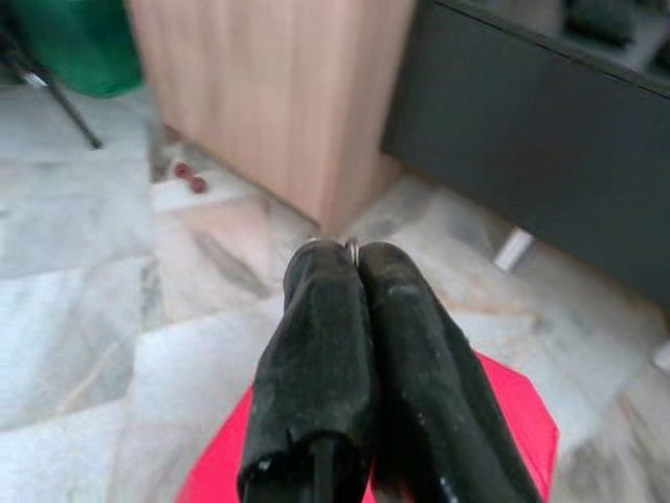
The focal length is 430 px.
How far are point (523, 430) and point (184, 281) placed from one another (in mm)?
741

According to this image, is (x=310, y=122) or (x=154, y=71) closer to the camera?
(x=310, y=122)

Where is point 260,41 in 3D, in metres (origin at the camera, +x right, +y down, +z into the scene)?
(-0.131, -0.361, 0.730)

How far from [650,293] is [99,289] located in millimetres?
1088

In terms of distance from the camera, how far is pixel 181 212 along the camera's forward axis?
1.027 meters

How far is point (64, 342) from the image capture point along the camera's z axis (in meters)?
0.814

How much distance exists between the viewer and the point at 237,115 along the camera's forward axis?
2.928 ft

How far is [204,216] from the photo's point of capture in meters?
1.027

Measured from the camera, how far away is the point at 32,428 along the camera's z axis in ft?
2.367

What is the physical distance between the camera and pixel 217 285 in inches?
36.26

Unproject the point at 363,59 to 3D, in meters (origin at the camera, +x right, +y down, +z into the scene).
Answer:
(0.046, -0.303, 0.671)

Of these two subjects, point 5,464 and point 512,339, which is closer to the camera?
point 5,464

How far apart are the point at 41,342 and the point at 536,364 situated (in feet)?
3.297

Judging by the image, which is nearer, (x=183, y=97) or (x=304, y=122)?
(x=304, y=122)

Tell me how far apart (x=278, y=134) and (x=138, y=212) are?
0.419 m

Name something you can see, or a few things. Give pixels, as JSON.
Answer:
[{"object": "key ring", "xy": [353, 248]}]

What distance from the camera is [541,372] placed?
34.99 inches

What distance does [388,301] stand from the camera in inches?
2.63
